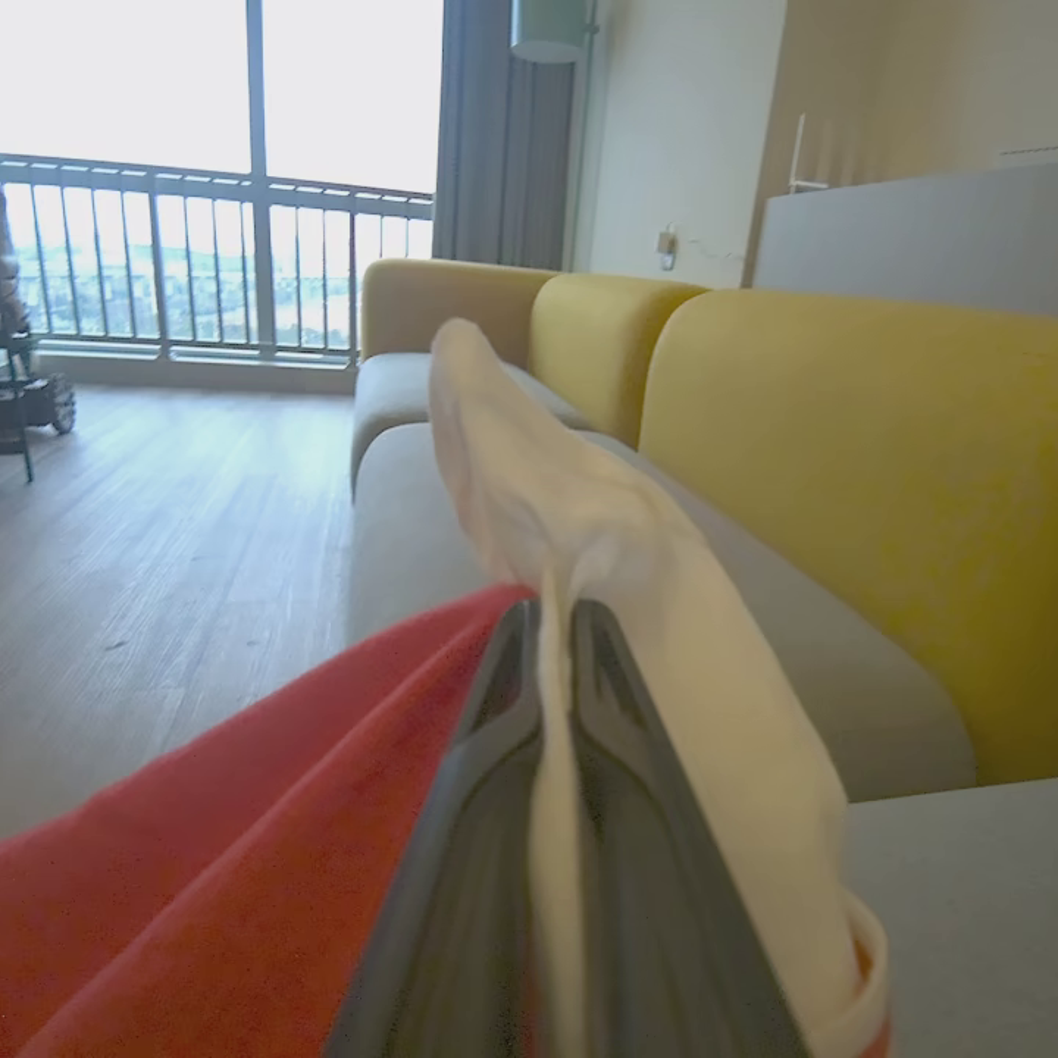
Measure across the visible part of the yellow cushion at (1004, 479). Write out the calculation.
Actual span ≈ 44.6 cm
Opposite edges: (974, 747), (1023, 318)
Span in the image = √((1023 - 974)² + (747 - 318)²) = 432 px
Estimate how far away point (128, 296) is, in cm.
339.2
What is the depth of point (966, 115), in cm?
151.0
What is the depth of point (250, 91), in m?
3.235
